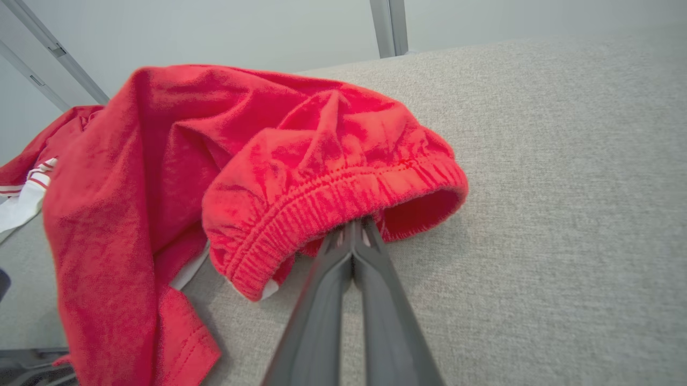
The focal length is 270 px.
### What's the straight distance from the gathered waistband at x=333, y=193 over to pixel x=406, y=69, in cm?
23.3

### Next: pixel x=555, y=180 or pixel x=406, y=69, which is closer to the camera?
pixel x=555, y=180

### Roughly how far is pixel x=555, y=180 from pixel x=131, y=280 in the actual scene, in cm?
22.3

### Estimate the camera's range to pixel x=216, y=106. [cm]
13.6

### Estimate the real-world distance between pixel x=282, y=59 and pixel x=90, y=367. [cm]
67.2

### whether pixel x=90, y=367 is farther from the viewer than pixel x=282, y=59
no

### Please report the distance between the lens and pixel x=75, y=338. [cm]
10.8

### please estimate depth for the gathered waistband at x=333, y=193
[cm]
8.9

